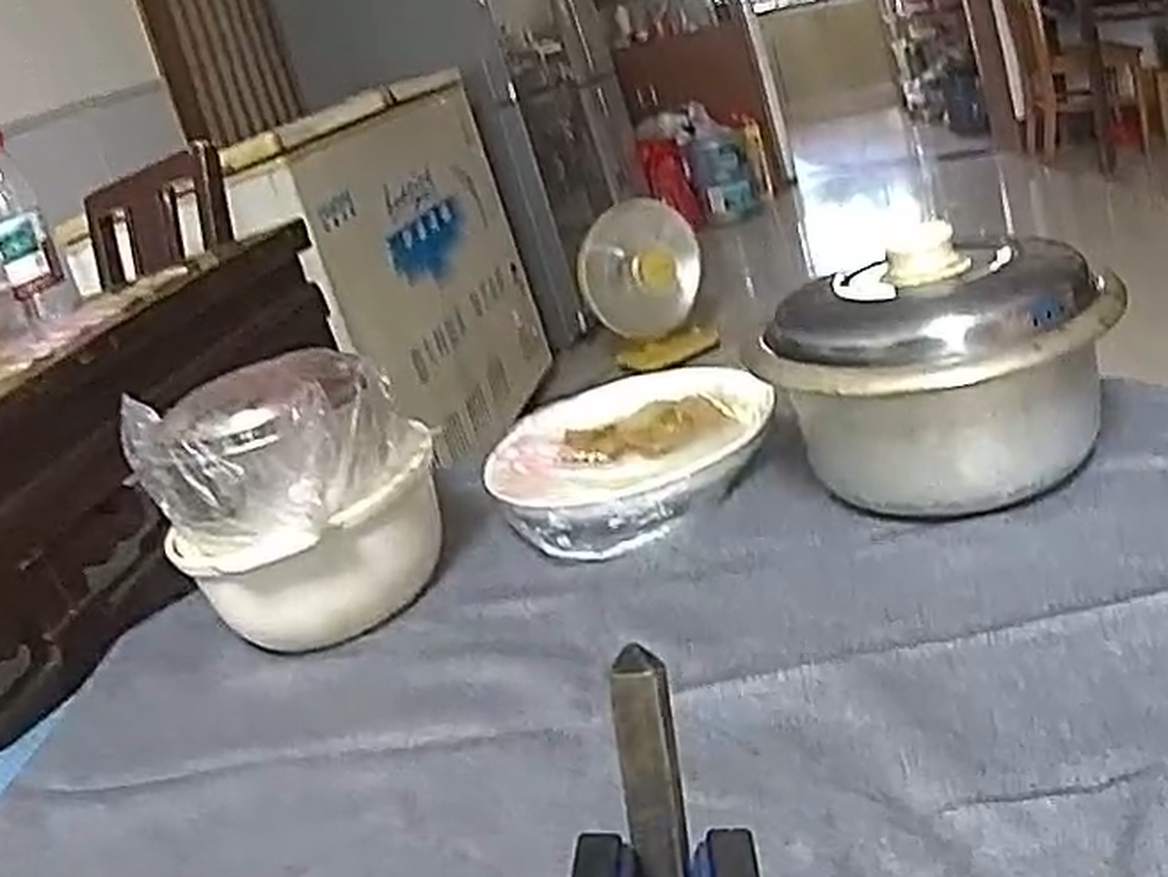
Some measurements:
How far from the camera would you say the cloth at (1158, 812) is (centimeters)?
36.1 cm.
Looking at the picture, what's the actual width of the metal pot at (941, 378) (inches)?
7.6 in.
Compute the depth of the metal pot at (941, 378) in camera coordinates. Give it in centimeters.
52.3 cm.
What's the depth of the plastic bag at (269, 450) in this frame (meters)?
0.590 m.
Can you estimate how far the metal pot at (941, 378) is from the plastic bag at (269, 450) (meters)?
0.366 m.
